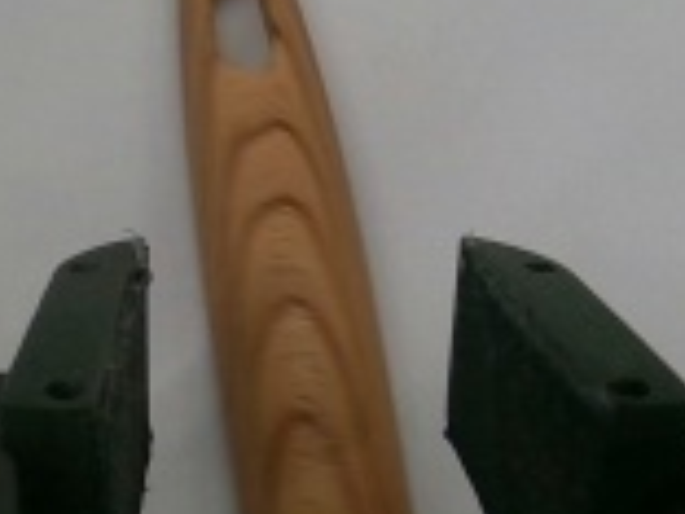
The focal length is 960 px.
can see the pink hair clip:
NO
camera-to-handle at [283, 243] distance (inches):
5.4
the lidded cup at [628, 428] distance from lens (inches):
Lidded cup not found
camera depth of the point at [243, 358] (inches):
5.2
